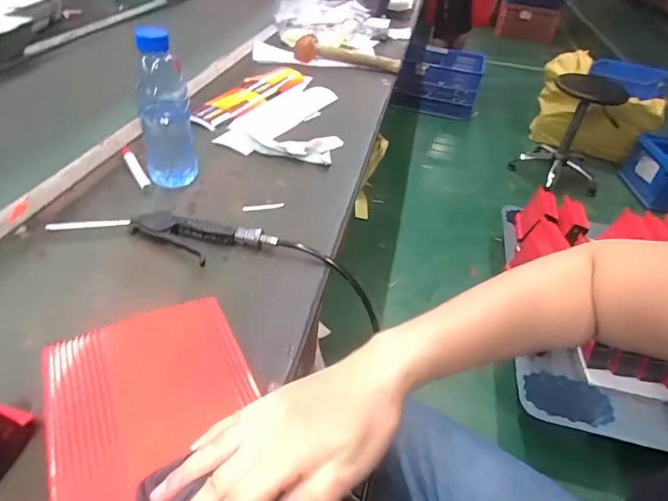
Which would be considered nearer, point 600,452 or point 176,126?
point 176,126

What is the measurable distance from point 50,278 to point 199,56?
1175 millimetres

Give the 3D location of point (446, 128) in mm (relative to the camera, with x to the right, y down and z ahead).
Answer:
(622, -675, 2436)

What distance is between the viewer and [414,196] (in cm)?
196.8

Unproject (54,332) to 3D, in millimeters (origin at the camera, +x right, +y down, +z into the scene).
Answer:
(-293, 86, 460)

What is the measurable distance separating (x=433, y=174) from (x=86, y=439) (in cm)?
196.4

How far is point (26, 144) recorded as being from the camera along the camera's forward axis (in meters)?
0.956

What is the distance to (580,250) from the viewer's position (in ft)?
1.188

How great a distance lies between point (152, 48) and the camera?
21.17 inches

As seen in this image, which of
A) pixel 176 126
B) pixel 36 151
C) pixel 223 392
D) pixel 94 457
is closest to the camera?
pixel 94 457

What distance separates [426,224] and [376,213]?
219mm

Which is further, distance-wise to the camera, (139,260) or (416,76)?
(416,76)

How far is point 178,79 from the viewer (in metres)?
0.569

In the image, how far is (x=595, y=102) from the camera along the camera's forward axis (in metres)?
1.842

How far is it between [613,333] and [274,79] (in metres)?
0.816

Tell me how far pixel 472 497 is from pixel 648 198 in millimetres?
1999

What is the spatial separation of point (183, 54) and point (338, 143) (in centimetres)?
94.7

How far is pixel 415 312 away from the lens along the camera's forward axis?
1500mm

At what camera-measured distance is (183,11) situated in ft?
4.596

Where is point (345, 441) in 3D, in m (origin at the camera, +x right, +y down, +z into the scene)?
(0.007, 0.115, 0.265)

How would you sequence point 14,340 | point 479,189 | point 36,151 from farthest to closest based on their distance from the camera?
point 479,189 > point 36,151 > point 14,340

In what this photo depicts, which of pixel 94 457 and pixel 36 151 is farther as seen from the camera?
pixel 36 151

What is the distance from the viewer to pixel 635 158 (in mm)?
2010
